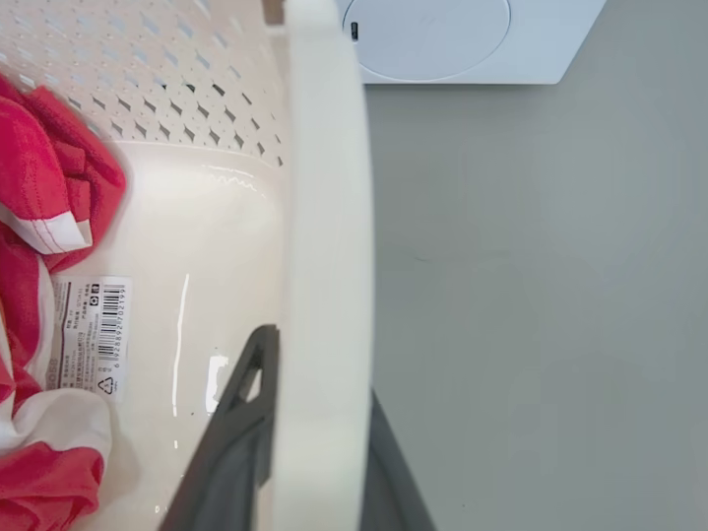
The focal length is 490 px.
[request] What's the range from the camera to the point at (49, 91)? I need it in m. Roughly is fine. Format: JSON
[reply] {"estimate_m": 0.18}
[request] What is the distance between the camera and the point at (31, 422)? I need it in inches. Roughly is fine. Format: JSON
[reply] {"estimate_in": 6}
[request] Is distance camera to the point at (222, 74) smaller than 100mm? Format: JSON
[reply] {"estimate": false}
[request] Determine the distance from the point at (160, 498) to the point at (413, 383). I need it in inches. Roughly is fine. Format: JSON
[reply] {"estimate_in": 5}
